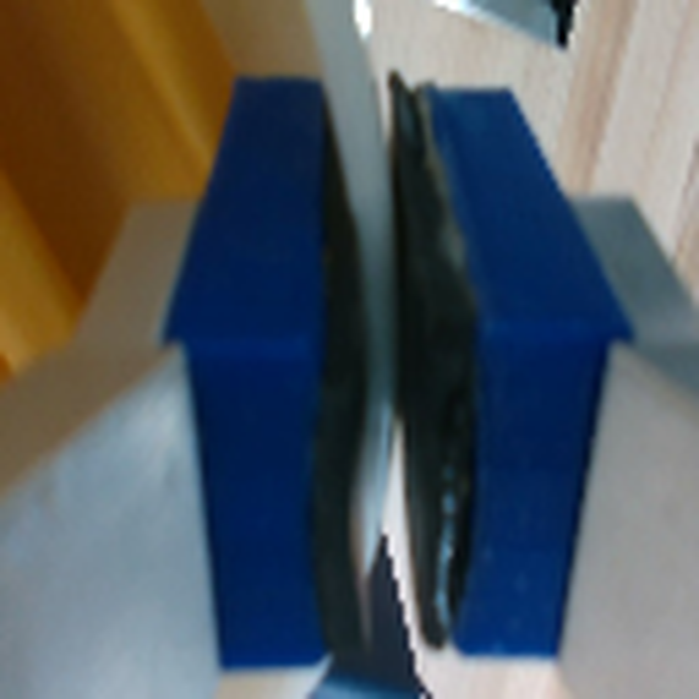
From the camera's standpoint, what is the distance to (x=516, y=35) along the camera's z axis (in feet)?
1.355

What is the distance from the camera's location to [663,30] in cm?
42.6

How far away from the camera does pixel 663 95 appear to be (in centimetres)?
43.9

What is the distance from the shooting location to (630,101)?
43.7cm

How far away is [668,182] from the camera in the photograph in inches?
18.02

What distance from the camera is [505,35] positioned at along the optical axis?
1.350ft

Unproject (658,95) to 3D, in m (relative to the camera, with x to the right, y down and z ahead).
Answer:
(0.198, -0.122, 0.439)

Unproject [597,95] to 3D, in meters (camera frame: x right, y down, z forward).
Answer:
(0.157, -0.120, 0.432)

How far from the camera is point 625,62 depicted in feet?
1.407

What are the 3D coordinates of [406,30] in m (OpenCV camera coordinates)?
(0.033, -0.141, 0.402)

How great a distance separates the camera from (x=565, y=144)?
43.9 cm

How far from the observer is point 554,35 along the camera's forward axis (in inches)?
15.09
